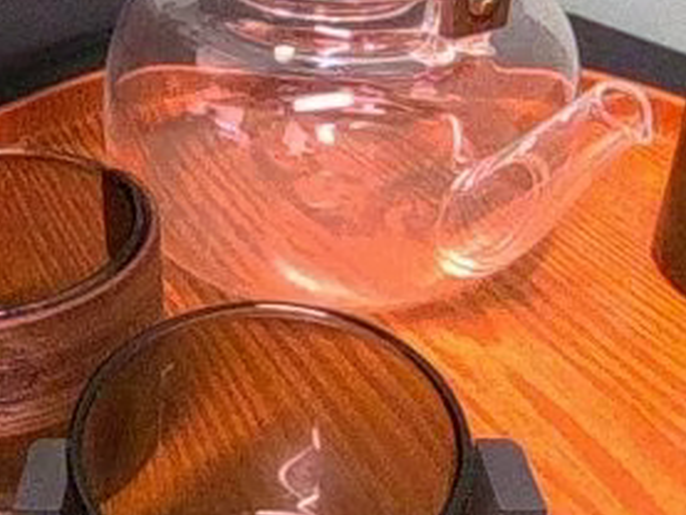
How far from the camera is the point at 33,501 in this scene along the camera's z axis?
0.159 metres

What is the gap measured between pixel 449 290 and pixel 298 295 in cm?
4.0

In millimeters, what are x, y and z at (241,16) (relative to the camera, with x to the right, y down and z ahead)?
(-27, -64, 252)

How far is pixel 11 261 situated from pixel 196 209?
0.050 m

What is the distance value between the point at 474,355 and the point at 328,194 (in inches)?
2.43

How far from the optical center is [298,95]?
0.793ft

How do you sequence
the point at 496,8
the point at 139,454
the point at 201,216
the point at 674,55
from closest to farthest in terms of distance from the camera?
the point at 139,454 < the point at 496,8 < the point at 201,216 < the point at 674,55

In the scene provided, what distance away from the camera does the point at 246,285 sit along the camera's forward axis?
0.264 meters

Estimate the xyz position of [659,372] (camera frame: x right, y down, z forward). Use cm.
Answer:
(8.2, 3.0, 26.8)

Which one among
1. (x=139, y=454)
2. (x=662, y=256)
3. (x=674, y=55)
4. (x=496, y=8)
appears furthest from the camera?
(x=674, y=55)

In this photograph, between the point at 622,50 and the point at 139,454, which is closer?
the point at 139,454

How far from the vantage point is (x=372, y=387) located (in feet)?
0.622

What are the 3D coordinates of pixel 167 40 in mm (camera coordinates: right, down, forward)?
(-48, -59, 258)

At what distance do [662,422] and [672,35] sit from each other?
26.1 centimetres

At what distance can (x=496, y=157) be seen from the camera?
244mm

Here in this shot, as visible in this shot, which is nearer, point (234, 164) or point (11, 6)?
point (234, 164)

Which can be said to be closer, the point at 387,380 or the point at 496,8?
the point at 387,380

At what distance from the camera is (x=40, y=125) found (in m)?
0.347

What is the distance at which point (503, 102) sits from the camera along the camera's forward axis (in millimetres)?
249

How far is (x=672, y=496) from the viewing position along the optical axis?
0.235 m

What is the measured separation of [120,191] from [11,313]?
5.1 cm

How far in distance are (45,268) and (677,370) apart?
0.551 feet

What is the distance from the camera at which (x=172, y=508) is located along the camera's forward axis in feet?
0.641
